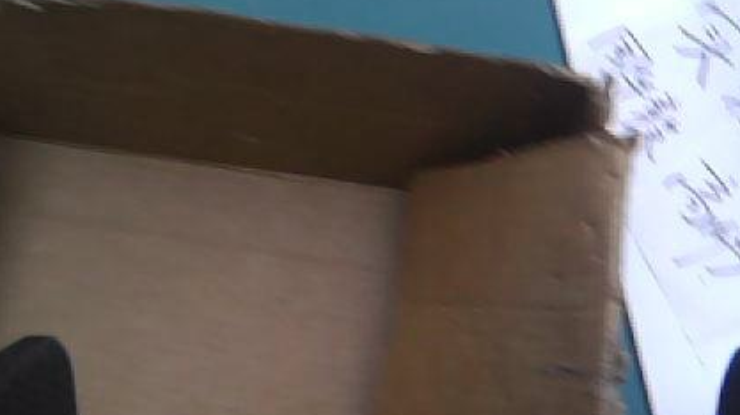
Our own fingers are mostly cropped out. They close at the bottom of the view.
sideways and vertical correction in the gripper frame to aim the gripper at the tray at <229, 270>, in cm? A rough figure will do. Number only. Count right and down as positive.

-6, 7

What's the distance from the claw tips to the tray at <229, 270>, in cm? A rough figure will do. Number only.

21

